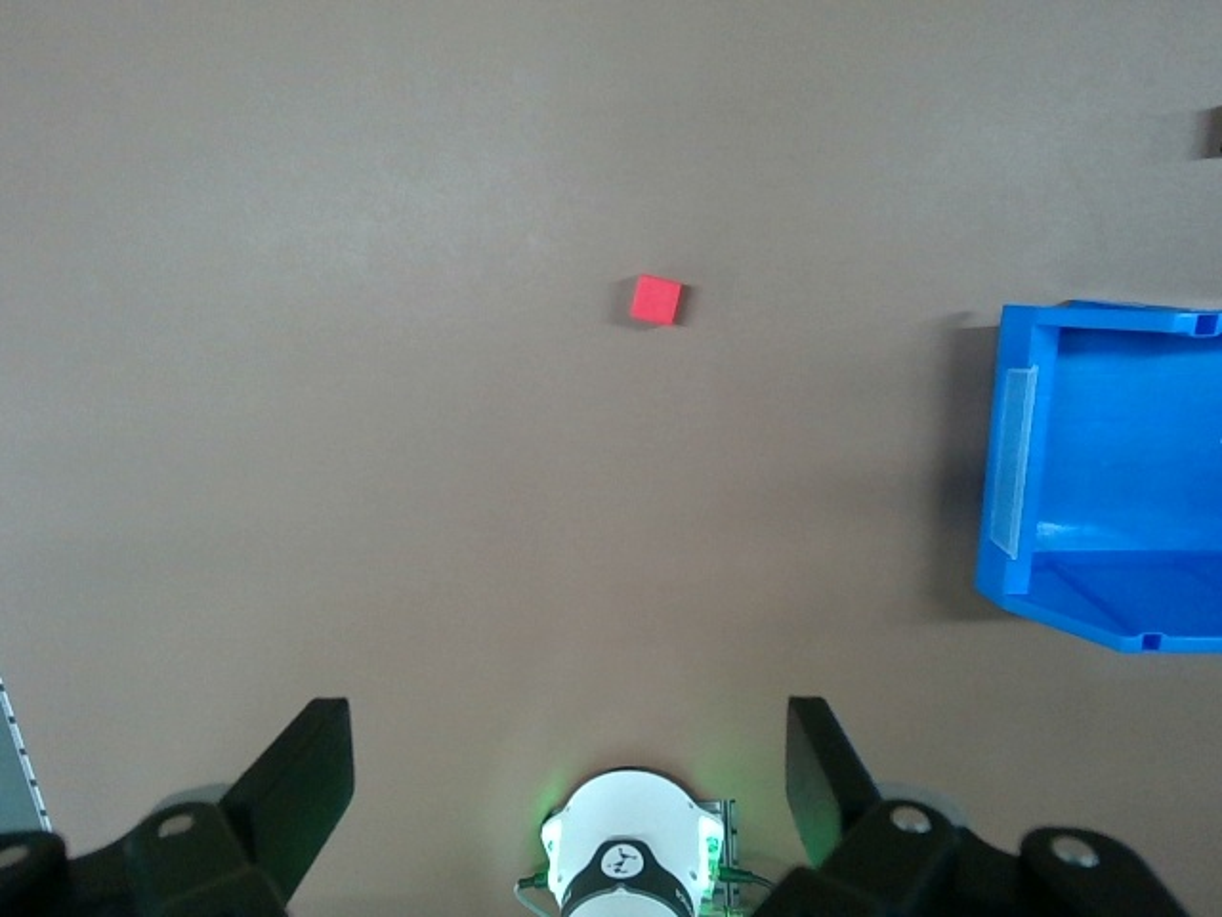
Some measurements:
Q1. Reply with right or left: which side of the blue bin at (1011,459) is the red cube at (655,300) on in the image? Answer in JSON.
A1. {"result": "left"}

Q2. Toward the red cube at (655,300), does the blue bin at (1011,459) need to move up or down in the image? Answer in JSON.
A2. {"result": "up"}

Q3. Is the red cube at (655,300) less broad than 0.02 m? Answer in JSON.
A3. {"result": false}

